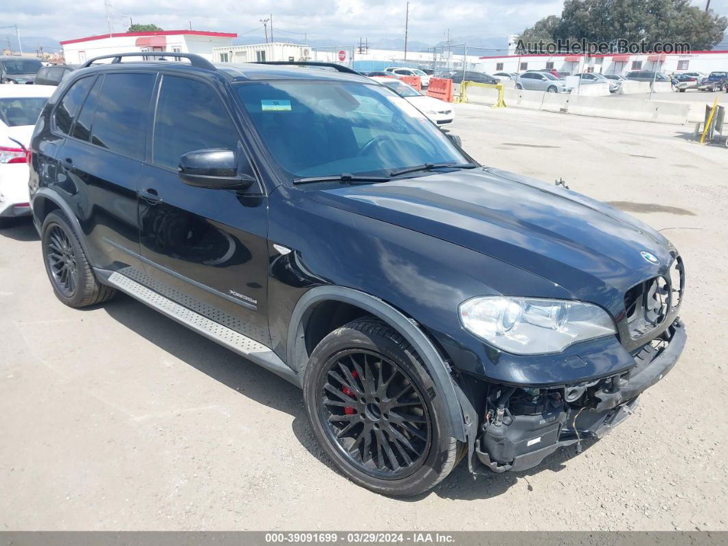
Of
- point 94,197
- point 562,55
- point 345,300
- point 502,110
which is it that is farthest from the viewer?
point 562,55

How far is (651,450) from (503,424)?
1370 mm

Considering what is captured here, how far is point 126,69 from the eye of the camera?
4019 mm

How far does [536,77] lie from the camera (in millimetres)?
38906

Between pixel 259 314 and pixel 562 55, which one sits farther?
pixel 562 55

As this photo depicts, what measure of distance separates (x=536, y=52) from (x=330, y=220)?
224ft

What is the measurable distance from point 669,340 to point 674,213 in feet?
20.0

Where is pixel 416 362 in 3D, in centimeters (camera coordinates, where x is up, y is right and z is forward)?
(-37, 22, 235)

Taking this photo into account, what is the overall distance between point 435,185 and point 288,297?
1.06m

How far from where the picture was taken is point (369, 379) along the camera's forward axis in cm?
260

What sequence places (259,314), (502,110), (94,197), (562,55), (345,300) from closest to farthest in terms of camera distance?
(345,300)
(259,314)
(94,197)
(502,110)
(562,55)

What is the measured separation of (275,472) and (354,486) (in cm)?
42

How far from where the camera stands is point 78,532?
8.17ft

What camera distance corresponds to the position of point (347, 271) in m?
2.55

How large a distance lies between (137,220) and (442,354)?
2.36m

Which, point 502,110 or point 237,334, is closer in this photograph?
point 237,334

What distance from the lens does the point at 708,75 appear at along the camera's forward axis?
52.1 m

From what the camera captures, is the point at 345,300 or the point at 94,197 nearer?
the point at 345,300

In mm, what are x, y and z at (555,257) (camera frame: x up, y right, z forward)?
(65, 827, 2430)

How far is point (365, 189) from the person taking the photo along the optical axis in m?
2.96

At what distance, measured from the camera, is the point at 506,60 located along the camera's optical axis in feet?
201

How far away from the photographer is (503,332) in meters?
2.21

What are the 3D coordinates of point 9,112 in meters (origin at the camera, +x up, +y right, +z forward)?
(1.97, -4.34, 6.89)
